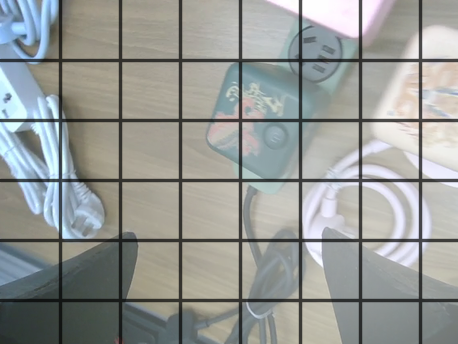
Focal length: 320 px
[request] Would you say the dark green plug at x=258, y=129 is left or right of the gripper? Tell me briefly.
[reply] The dark green plug at x=258, y=129? right.
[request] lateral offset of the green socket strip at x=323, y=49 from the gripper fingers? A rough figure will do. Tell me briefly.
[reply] That's 0.06 m right.
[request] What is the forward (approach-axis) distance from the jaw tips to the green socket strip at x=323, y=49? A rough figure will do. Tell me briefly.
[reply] Approximately 0.13 m.
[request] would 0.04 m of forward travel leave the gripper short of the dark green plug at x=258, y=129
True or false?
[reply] true
